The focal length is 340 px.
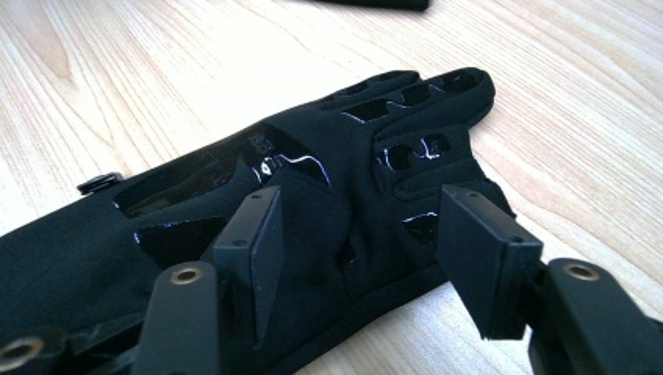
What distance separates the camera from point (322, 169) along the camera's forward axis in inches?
5.19

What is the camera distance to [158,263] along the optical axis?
0.102 metres

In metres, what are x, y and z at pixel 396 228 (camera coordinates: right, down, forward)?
(0.023, 0.015, 0.119)

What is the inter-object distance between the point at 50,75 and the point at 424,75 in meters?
0.189

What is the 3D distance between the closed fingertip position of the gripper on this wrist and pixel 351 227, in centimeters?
1.2

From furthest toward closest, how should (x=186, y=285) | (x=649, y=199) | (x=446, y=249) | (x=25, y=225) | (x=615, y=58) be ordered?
1. (x=615, y=58)
2. (x=649, y=199)
3. (x=25, y=225)
4. (x=446, y=249)
5. (x=186, y=285)

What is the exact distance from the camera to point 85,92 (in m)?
0.164

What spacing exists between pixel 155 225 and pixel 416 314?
0.309 feet

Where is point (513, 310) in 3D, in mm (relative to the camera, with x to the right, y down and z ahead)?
(38, 25, 70)

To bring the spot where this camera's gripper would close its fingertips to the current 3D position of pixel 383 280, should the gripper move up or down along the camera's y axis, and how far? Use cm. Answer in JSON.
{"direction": "down", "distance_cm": 2.5}

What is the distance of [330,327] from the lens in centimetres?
11.1

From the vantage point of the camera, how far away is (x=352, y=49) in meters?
0.186

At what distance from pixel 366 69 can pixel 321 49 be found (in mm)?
28

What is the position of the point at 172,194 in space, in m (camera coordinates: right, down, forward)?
(-0.060, 0.003, 0.128)

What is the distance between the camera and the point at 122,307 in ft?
0.310

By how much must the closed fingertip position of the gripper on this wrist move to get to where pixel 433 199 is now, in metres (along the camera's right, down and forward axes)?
(0.026, -0.003, 0.001)

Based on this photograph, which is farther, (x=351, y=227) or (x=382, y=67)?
(x=382, y=67)

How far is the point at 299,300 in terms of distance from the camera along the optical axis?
11.1 centimetres

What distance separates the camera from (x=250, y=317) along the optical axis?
2.70 inches

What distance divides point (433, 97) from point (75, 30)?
0.636ft

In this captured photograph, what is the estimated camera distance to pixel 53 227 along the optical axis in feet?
0.392

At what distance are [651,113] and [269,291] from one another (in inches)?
8.15

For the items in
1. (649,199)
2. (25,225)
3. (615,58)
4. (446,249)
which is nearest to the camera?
(446,249)

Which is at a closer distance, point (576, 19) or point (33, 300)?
point (33, 300)

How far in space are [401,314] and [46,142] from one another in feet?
0.549

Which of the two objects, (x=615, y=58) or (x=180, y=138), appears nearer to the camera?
(x=180, y=138)

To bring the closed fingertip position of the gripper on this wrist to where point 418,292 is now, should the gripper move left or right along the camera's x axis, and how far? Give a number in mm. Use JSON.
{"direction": "right", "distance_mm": 22}
